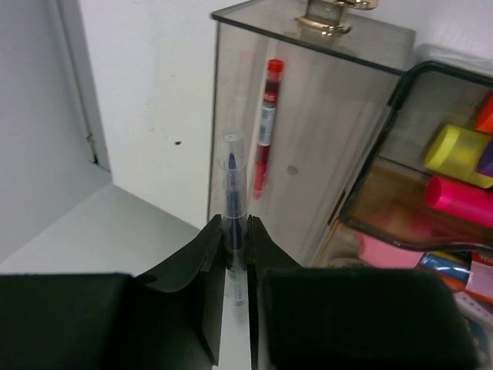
The TCP must translate sideways to align with the pink bottle at pixel x=467, y=202, by 11.8 centimetres right.
The distance from the camera to the pink bottle at pixel x=467, y=202 is 15.1 centimetres.
Distance from the claw tips to the red pen at pixel x=276, y=65 is estimated at 9.9 centimetres.
